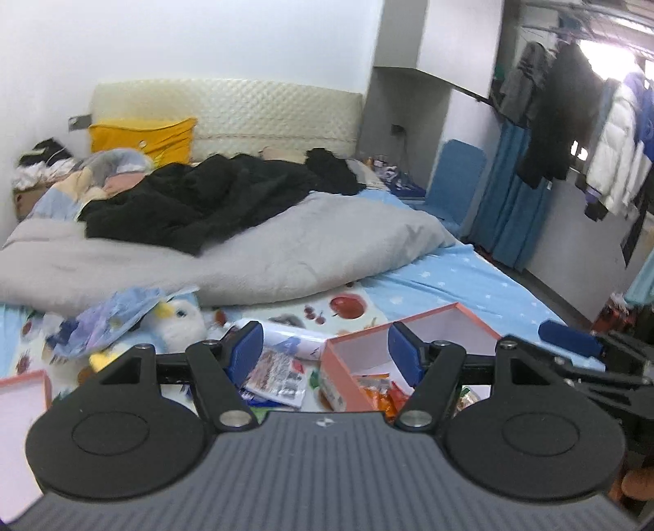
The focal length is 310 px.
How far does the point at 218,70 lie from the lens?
1560 mm

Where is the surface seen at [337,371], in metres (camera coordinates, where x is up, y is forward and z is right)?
(-0.181, 0.455, 0.017)

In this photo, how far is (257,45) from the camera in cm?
157.2

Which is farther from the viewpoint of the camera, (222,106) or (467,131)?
(467,131)

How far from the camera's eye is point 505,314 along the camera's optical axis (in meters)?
0.80

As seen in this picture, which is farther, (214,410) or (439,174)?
(439,174)

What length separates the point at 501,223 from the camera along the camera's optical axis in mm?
2310

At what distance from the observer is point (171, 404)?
0.195 feet

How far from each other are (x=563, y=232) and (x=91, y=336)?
276.5cm

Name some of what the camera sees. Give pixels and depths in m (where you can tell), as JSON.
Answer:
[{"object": "grey duvet", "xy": [229, 261], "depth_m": 0.694}, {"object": "yellow pillow", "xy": [143, 136], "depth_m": 1.387}, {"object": "pink box lid", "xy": [24, 392]}, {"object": "blue printed bag", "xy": [110, 322], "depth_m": 0.412}, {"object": "plush penguin", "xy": [179, 322], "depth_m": 0.480}]

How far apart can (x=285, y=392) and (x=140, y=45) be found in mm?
1991

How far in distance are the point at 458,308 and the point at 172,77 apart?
1912 millimetres

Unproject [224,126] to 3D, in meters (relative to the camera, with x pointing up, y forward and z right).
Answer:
(0.789, 1.685, -0.627)

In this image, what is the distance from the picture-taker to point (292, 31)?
1.60 meters

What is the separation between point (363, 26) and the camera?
68.35 inches

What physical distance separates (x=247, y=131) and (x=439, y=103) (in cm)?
131.0

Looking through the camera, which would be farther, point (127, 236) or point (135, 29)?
point (135, 29)

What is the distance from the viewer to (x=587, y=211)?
1318 millimetres
